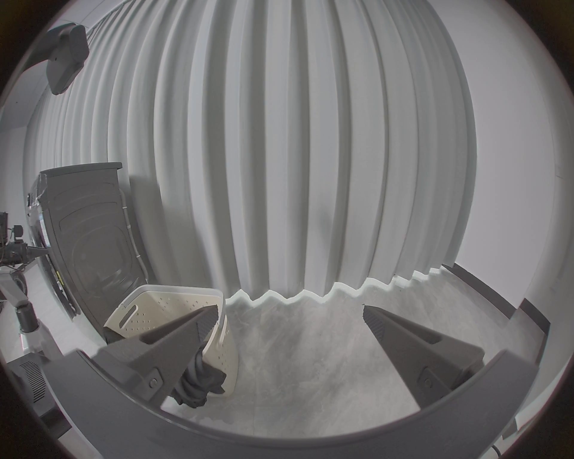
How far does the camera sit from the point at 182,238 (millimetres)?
Approximately 732 millimetres.
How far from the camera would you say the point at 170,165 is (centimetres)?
Approximately 60.9 centimetres.
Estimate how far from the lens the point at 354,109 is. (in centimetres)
Approximately 61.6 centimetres.
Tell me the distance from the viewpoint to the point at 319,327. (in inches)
Approximately 27.0 inches.
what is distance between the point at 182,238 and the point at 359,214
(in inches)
Approximately 37.2 inches.
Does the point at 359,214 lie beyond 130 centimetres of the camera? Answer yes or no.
No.
